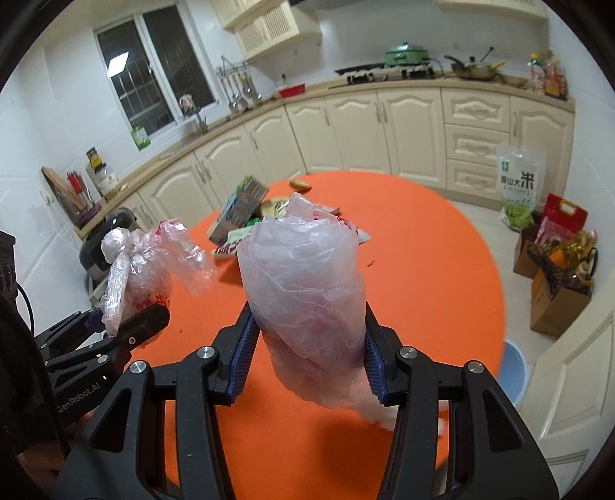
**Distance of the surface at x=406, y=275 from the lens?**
It's 0.236 metres away.

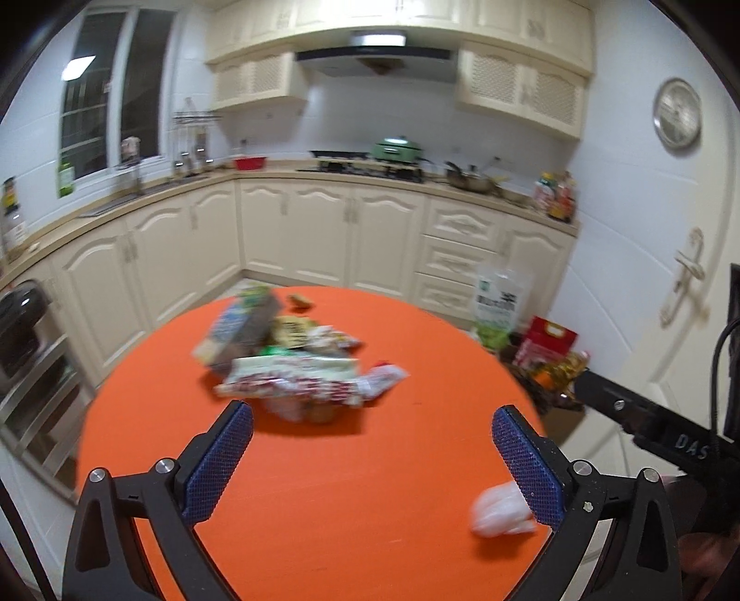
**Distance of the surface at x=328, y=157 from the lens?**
It's 1.774 metres away.

